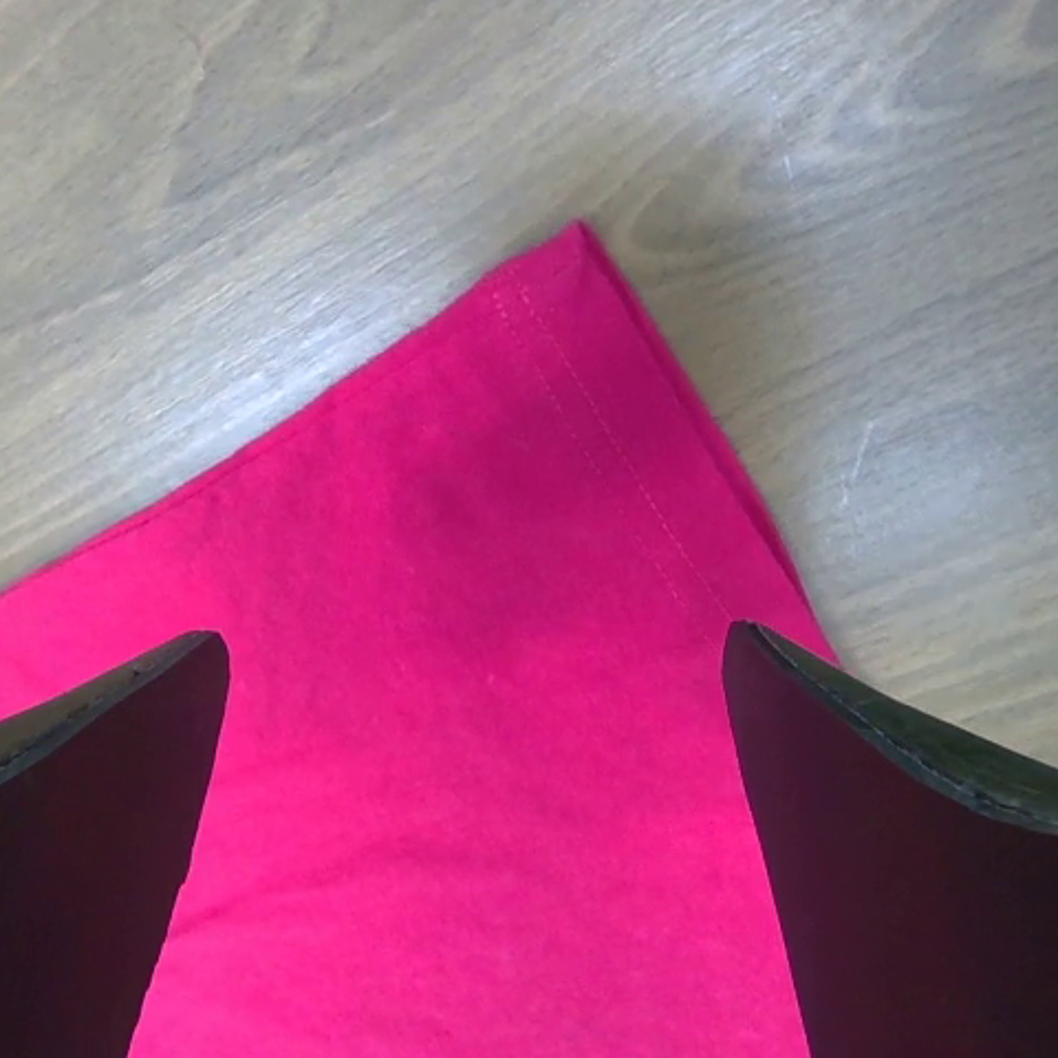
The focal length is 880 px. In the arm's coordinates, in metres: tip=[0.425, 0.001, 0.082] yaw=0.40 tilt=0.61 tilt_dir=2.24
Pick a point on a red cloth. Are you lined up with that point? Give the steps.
Red cloth: at (470, 578)
Where the gripper would land, going straight down: (521, 555)
Gap right in the image ≈ -0.012 m
Gap up in the image ≈ -0.007 m
Image right, in the arm's axes = (cos(yaw), sin(yaw)) = (cos(0.40), sin(0.40)) = (0.921, 0.389)
Image up, in the arm's axes = (-sin(yaw), cos(yaw)) = (-0.389, 0.921)
Move = gap right · image right + gap up · image up = -0.012 · (0.921, 0.389) + (-0.007) · (-0.389, 0.921) = (-0.008, -0.011) m
New position = tip + move = (0.425, 0.001) + (-0.008, -0.011) = (0.417, -0.010) m
Distance to move = √((-0.008)² + (-0.011)²) = 0.014 m
Lined up (within 0.02 m)? 0.014 < 0.02, so yes
